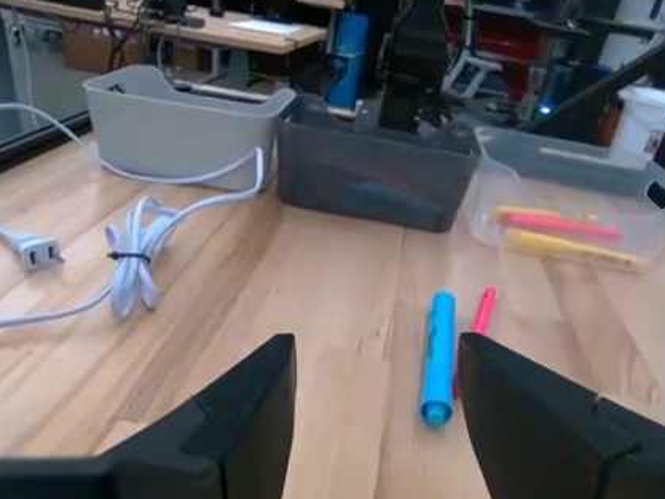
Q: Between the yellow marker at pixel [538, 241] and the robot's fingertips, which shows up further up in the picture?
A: the yellow marker at pixel [538, 241]
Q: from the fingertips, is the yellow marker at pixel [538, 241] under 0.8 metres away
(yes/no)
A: yes
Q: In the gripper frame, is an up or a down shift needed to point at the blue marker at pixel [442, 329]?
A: down
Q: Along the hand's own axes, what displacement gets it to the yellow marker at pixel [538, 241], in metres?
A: 0.188 metres to the right, then 0.090 metres down, then 0.388 metres forward
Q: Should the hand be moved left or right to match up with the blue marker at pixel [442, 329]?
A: right
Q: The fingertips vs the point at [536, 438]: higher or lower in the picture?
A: higher
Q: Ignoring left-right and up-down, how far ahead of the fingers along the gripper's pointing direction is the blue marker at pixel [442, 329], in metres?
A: roughly 0.217 metres
